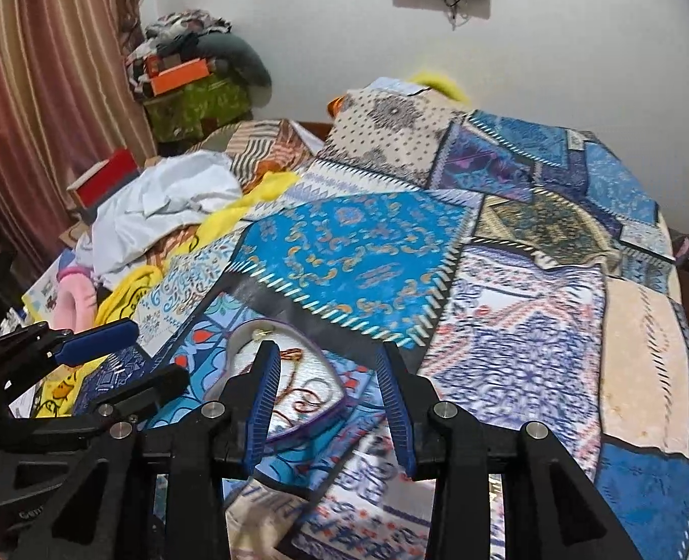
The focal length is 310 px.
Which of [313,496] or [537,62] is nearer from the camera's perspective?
[313,496]

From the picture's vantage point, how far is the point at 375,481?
15.2cm

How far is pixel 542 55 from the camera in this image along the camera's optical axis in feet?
2.748

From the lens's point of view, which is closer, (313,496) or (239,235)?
(313,496)

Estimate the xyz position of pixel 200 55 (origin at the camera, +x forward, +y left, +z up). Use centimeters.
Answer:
(107.8, 66.0, 106.2)

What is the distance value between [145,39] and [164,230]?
1.731m

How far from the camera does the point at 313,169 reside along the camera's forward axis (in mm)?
573

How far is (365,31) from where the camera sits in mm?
1078

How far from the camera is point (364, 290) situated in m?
0.294

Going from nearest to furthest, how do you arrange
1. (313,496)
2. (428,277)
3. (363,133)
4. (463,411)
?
(463,411), (313,496), (428,277), (363,133)

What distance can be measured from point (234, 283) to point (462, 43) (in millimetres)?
1346

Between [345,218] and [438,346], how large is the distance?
0.178 metres

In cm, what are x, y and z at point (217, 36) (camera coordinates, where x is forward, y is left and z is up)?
(107.1, 59.0, 117.5)

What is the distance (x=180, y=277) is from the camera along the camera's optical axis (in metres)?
0.330

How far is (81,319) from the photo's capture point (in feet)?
1.493

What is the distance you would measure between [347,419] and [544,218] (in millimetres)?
375

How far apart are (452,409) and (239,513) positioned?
0.168 meters

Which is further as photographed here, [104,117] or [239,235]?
[104,117]

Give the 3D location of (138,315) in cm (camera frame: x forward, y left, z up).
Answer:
(33.4, 26.1, -4.6)

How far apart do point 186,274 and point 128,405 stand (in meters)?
0.251

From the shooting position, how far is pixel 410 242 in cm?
32.7

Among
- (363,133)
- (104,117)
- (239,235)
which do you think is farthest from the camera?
(104,117)

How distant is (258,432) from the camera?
77 mm
